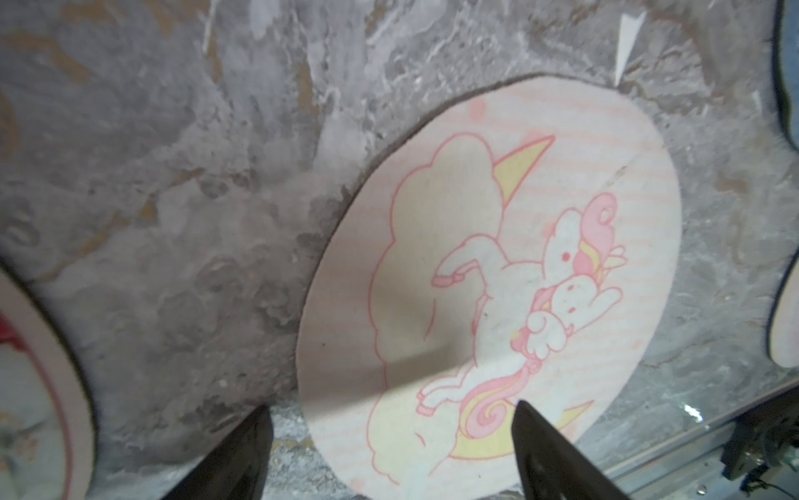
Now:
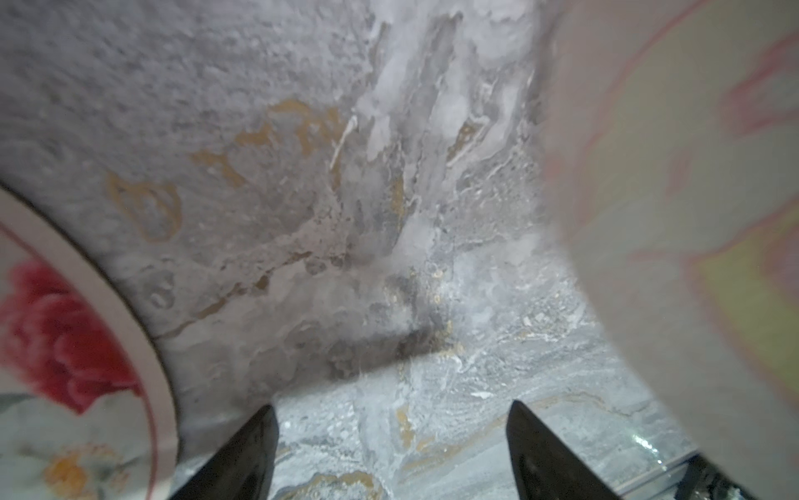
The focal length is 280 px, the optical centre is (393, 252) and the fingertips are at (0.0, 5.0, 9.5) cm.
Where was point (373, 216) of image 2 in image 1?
[277, 118]
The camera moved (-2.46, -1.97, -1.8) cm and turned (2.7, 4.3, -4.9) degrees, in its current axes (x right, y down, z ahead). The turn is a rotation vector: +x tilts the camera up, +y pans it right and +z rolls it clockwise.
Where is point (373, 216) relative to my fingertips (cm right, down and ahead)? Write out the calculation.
Same point in image 1: (277, 118)
Lens distortion: small
Without the rotation = (277, 118) rotated by (-2.7, -4.3, 4.9) degrees = (266, 119)
Disparity in x = 266 - 373 = -107 px
Pixels from centre = 266 - 393 = -127 px
Depth = (focal length * move right - pixels from centre * move ahead) / disparity = (280 * (-2.46) - (-127) * (-1.8)) / (-107) = (-688.8 - 228.6) / (-107) = -917.4 / (-107) = 8.6 cm
Right of the camera = (x - centre x) * depth / focal length = (373 - 393) * 8.6 / 280 = -0.6 cm
Down from the camera = (y - centre y) * depth / focal length = (216 - 252) * 8.6 / 280 = -1.1 cm
From the fingertips = (right, down, depth) - fingertips = (-0.6, -1.1, 8.6) - (0.0, 5.0, 9.5) = (-0.6, -6.1, -0.9) cm
Between the fingers? no
